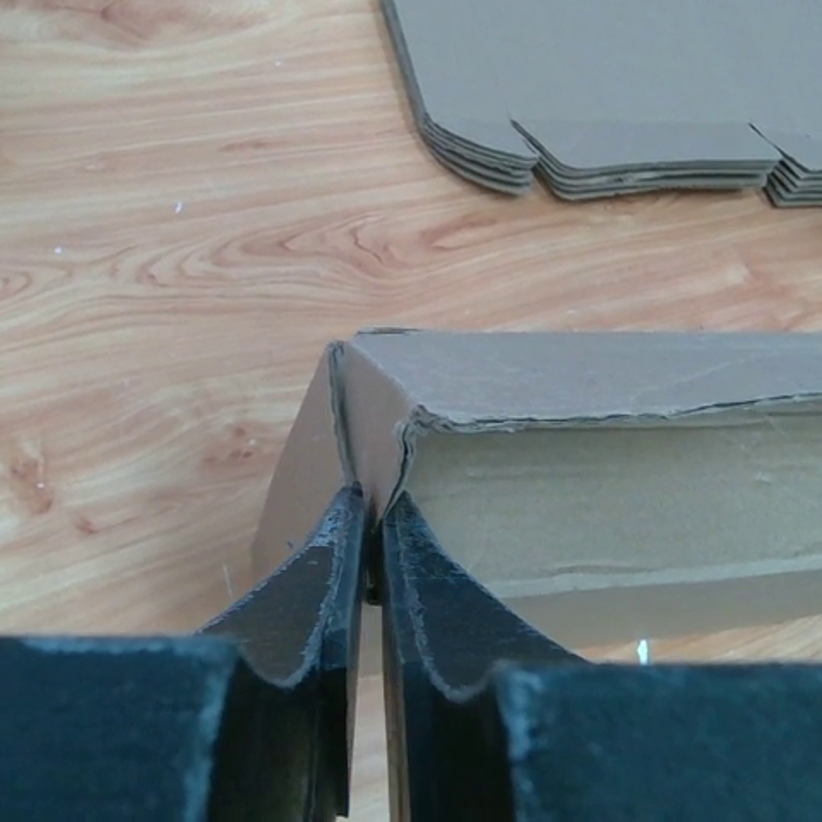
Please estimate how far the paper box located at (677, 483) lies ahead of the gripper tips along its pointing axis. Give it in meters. 0.019 meters.
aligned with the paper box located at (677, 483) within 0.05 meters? No.
